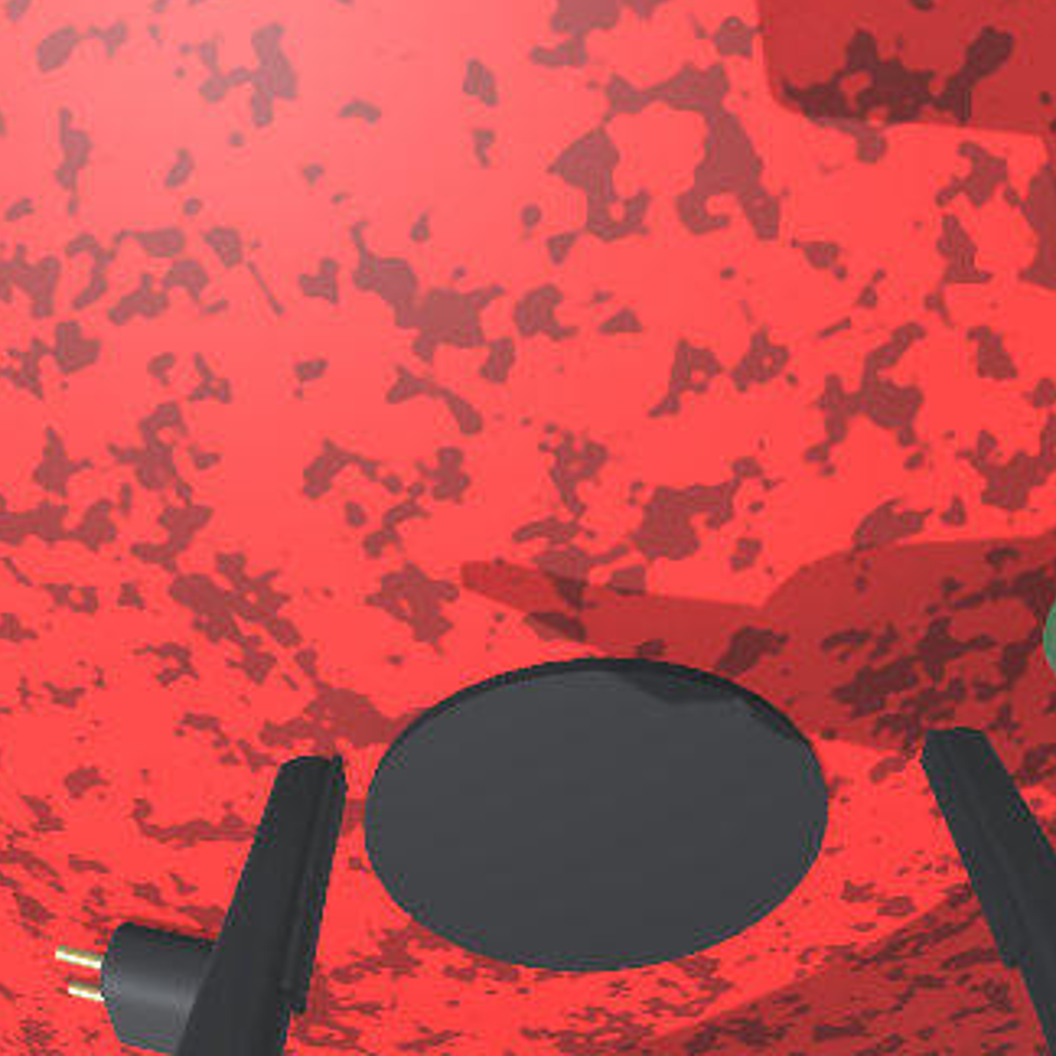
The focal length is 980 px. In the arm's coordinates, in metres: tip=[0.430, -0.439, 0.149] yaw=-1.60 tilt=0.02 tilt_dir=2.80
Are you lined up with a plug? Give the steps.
Plug: at (145, 982)
Spot straight below the gripper: (613, 533)
Gap right in the image ≈ -0.116 m
Gap up in the image ≈ -0.117 m
Image right, in the arm's axes = (cos(yaw), sin(yaw)) = (cos(-1.60), sin(-1.60)) = (-0.029, -1.000)
Image up, in the arm's axes = (-sin(yaw), cos(yaw)) = (1.000, -0.029)
Move = gap right · image right + gap up · image up = -0.116 · (-0.029, -1.000) + (-0.117) · (1.000, -0.029) = (-0.114, 0.119) m
Goal = tip + move = (0.430, -0.439) + (-0.114, 0.119) = (0.316, -0.320) m
Length of the move = √((-0.114)² + 0.119²) = 0.165 m
Lined up (within 0.02 m)? 0.165 ≥ 0.02, so no
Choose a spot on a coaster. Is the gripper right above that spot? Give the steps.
Coaster: at (594, 813)
Spot straight below the gripper: (613, 533)
Gap right in the image ≈ -0.003 m
Gap up in the image ≈ -0.067 m
Image right, in the arm's axes = (cos(yaw), sin(yaw)) = (cos(-1.60), sin(-1.60)) = (-0.029, -1.000)
Image up, in the arm's axes = (-sin(yaw), cos(yaw)) = (1.000, -0.029)
Move = gap right · image right + gap up · image up = -0.003 · (-0.029, -1.000) + (-0.067) · (1.000, -0.029) = (-0.067, 0.005) m
Goal = tip + move = (0.430, -0.439) + (-0.067, 0.005) = (0.363, -0.434) m
Length of the move = √((-0.067)² + 0.005²) = 0.067 m
Lined up (within 0.02 m)? 0.067 ≥ 0.02, so no
